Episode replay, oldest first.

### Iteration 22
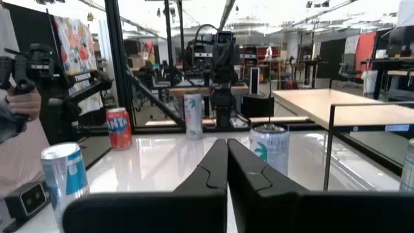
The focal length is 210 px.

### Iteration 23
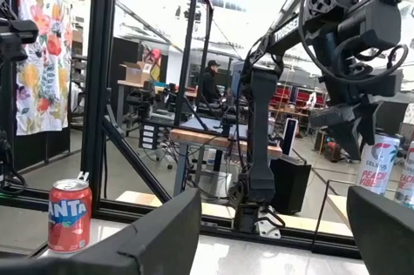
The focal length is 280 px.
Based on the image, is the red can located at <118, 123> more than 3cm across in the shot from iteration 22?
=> Yes
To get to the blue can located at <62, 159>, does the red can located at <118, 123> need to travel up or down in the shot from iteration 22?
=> Down
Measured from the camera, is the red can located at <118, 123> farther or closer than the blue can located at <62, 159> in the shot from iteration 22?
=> Farther
